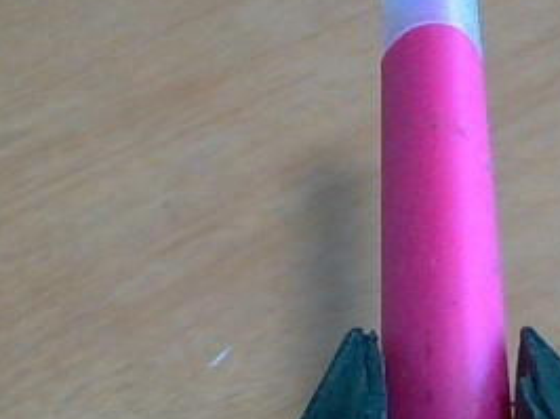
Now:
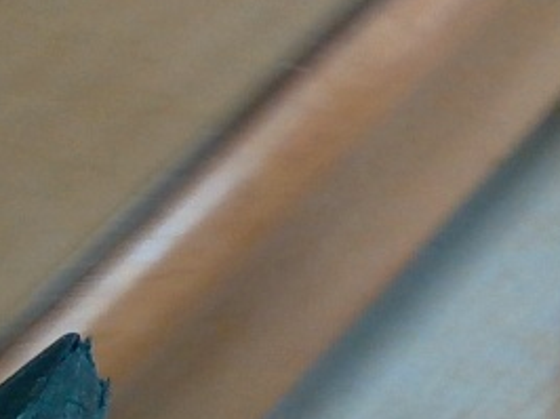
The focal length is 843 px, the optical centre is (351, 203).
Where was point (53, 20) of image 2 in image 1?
hidden
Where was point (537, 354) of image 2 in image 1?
out of view
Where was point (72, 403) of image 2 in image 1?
on the gripper
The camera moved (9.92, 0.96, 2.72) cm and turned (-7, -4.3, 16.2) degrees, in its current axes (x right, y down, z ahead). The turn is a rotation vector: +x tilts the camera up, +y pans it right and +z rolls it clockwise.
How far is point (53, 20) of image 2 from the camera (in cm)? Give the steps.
Match in image 1: hidden, so can't triangulate
Depth by eye ≈ 18.5 cm
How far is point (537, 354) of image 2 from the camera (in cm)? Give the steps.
Match in image 1: out of view, so can't triangulate
Depth by eye ≈ 32.2 cm
